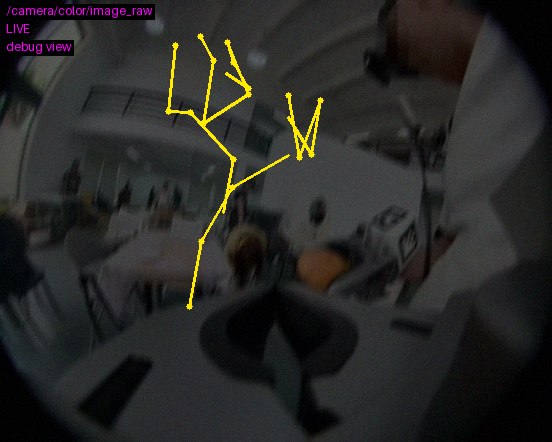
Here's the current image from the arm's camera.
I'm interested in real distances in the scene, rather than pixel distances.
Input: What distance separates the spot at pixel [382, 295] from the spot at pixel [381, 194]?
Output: 228cm
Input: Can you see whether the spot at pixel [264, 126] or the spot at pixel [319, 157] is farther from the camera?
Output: The spot at pixel [264, 126]
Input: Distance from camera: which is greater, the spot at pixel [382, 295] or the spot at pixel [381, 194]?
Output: The spot at pixel [381, 194]
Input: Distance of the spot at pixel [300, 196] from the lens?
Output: 298cm
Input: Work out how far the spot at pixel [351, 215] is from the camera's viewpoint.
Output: 210cm
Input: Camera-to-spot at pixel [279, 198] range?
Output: 354cm
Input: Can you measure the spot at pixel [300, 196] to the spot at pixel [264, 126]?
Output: 438cm
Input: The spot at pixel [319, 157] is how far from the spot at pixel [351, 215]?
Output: 148cm
